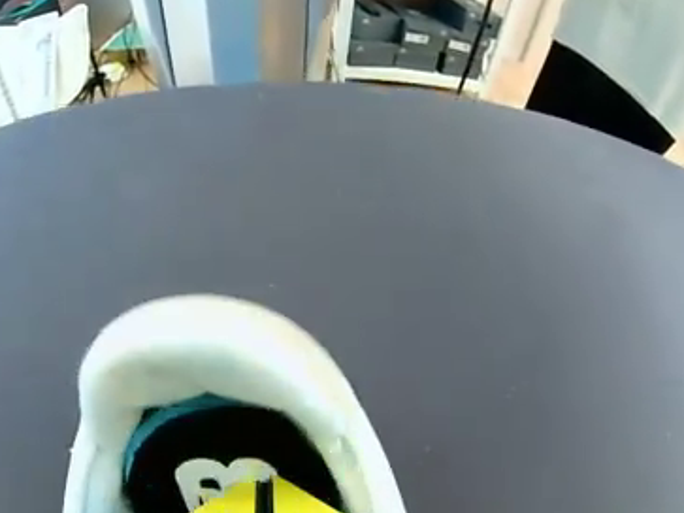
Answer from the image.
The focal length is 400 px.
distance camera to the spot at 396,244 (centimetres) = 23.4
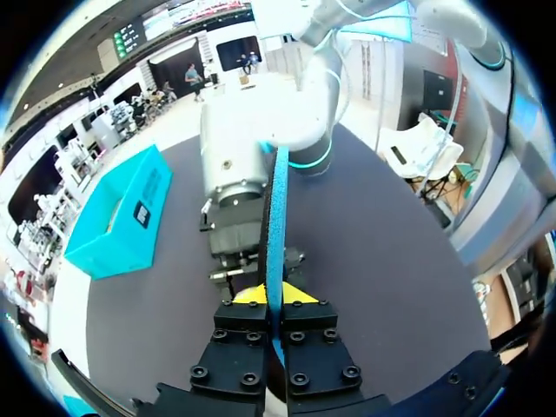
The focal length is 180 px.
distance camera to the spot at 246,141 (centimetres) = 24.1
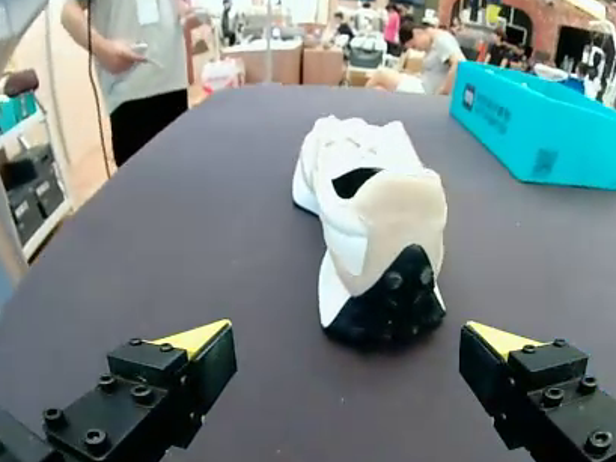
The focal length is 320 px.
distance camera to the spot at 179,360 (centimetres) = 8.1
